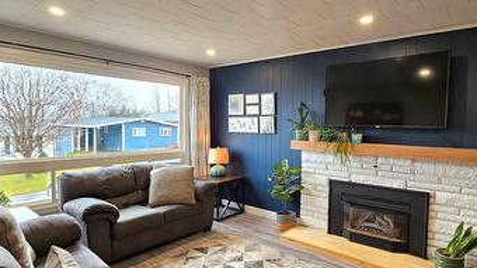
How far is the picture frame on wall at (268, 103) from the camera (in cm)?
426.2
